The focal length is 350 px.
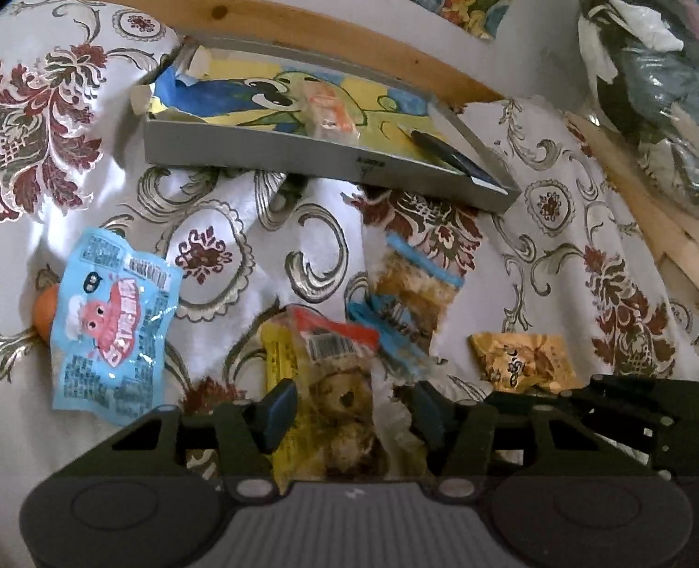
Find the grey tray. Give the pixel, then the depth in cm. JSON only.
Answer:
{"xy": [307, 152], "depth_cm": 23.0}

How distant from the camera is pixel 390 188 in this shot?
10.97 inches

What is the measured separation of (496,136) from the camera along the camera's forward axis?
1.294 ft

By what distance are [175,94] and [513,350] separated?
346 millimetres

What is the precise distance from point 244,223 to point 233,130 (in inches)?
2.48

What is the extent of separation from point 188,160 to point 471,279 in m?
0.24

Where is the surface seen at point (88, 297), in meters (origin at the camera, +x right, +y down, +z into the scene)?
(-0.120, 0.004, 0.124)

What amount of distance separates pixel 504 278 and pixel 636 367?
168mm

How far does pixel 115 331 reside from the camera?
12.9 cm

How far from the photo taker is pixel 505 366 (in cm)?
23.4

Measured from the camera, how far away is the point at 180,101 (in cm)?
23.6

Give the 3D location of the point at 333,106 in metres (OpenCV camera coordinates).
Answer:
(-0.015, -0.157, 0.276)

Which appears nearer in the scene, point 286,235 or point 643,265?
point 286,235

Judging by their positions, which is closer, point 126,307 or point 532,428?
point 532,428

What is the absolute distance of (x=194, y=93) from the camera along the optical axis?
266 mm

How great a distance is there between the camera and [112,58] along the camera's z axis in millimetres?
191

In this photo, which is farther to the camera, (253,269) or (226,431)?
(253,269)

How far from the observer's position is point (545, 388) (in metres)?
0.23
